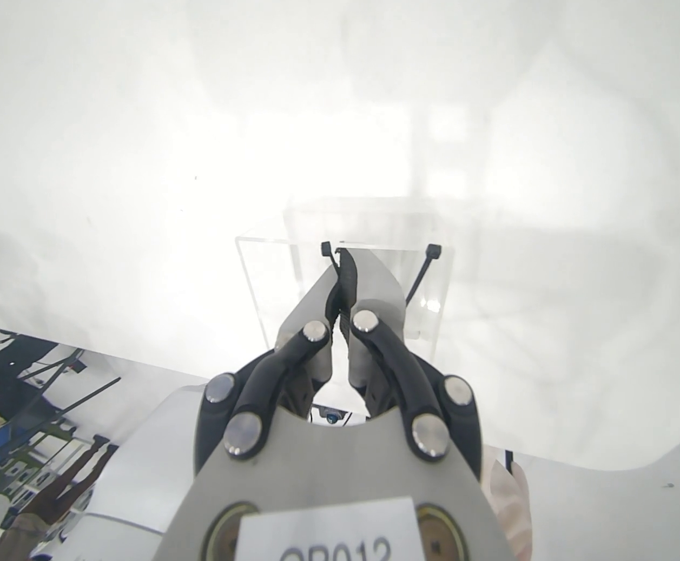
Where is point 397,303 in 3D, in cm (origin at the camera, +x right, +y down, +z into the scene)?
(2.4, 0.9, 9.7)

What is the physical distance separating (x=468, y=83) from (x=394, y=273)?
95 mm

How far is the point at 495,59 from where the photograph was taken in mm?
79

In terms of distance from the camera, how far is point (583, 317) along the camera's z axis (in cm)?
12.4

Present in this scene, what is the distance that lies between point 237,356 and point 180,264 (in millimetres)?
102

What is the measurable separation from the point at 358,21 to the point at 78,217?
0.247 meters

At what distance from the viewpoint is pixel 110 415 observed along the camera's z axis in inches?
99.90

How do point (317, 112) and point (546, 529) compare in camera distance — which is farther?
point (546, 529)

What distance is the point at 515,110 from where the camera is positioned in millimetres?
86

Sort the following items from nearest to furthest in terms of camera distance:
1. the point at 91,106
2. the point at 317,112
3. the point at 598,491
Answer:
1. the point at 317,112
2. the point at 91,106
3. the point at 598,491

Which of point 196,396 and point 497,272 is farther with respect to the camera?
point 196,396

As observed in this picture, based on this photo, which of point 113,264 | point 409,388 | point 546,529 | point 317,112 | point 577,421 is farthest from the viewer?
point 546,529

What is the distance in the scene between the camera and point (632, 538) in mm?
1378

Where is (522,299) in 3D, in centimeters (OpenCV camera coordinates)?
(10.2, 1.0, 12.9)

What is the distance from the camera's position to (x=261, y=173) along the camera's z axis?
13.4 centimetres

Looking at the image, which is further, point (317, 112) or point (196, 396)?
point (196, 396)

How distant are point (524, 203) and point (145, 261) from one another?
26.7 cm

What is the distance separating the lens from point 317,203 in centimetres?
13.4

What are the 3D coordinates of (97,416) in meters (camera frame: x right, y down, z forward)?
(-2.353, 1.307, 2.645)

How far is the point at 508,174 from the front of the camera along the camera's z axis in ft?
0.323

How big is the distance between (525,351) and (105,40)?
0.285 meters

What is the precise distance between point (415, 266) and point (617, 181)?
0.300 feet

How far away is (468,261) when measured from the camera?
126mm
